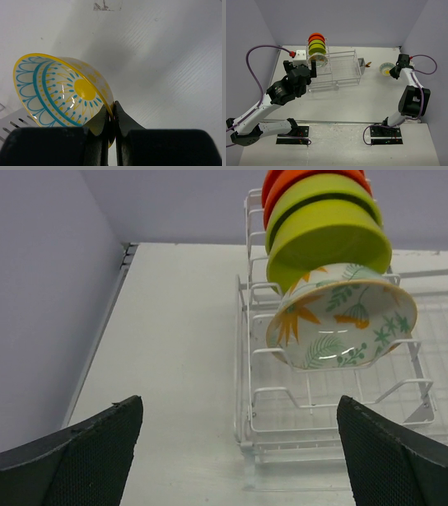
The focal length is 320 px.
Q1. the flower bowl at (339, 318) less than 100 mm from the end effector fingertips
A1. nope

